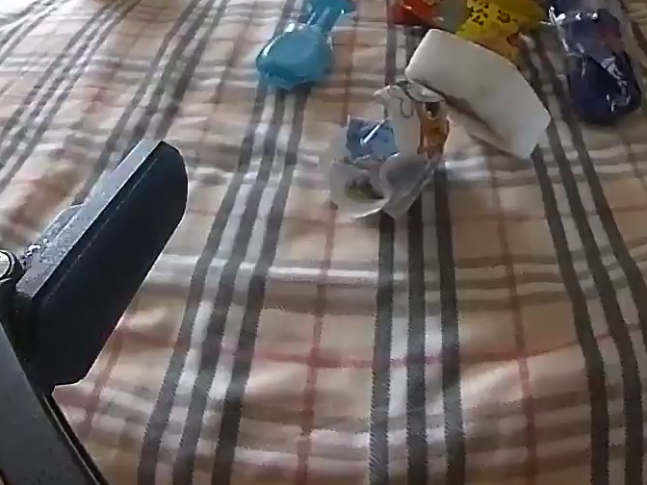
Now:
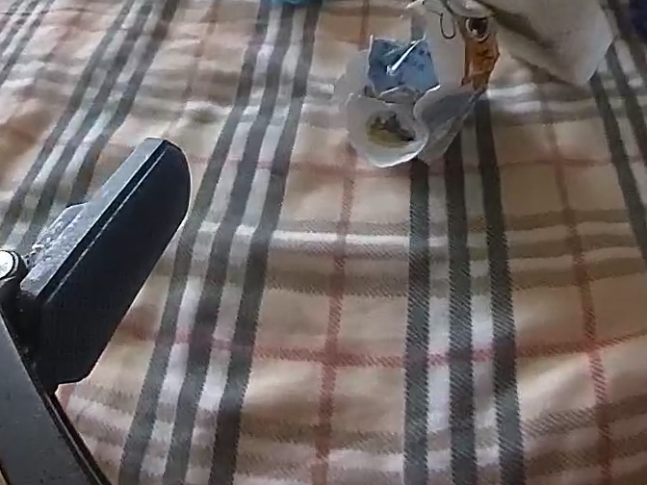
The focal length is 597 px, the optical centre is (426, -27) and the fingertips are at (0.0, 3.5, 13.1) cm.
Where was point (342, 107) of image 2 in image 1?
[325, 173]
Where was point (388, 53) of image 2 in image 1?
[361, 129]
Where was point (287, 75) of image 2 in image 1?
[280, 148]
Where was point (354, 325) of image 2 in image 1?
[333, 337]
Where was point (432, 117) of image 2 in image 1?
[396, 180]
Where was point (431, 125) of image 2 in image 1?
[395, 186]
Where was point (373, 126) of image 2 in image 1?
[349, 187]
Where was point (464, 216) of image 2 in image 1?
[422, 257]
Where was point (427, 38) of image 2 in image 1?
[391, 117]
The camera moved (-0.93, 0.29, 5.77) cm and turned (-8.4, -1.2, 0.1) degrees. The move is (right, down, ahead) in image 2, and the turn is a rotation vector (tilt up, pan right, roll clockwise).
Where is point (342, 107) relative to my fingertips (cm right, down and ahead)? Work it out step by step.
In image 1: (325, 173)
Lens distortion: too large to triangulate
Estimated depth ≈ 21.1 cm
Right of the camera ≈ -3.0 cm
Down from the camera ≈ 4.9 cm
Offset = (right, down, depth) - fingertips = (-3.0, 4.9, 21.1) - (0.0, 3.5, 13.1) = (-3.0, 1.4, 8.0) cm
Between the fingers? no
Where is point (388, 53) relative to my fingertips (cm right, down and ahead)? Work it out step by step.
In image 1: (361, 129)
Lens distortion: too large to triangulate
Estimated depth ≈ 19.5 cm
Right of the camera = (x - centre x) × depth / focal length = (388 - 426) × 19.5 / 597 = -1.2 cm
Down from the camera = (y - centre y) × depth / focal length = (53 - (-27)) × 19.5 / 597 = 2.6 cm
Offset = (right, down, depth) - fingertips = (-1.2, 2.6, 19.5) - (0.0, 3.5, 13.1) = (-1.2, -0.9, 6.4) cm
Between the fingers? no
